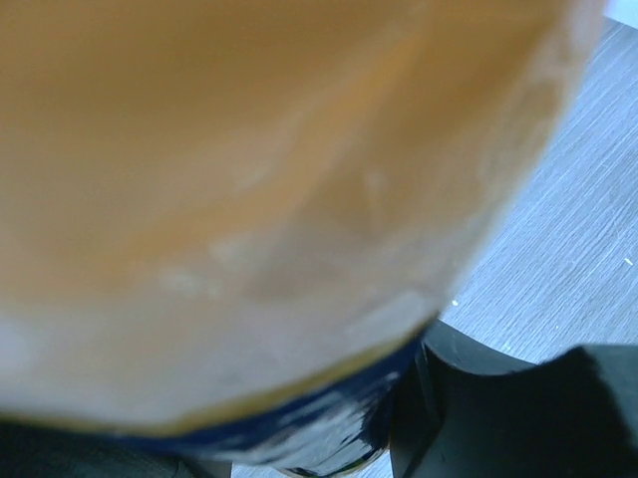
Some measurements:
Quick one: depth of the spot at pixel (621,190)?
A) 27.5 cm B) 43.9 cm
B
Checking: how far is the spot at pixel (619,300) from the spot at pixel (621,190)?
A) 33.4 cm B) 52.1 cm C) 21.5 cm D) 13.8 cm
D
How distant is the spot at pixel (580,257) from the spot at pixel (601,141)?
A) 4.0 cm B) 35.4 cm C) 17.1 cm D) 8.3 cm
C
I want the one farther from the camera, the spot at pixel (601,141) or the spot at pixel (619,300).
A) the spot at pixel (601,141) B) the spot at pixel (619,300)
A
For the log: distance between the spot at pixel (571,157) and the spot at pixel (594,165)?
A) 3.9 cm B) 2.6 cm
B
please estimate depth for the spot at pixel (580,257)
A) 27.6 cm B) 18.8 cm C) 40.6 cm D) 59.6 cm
C
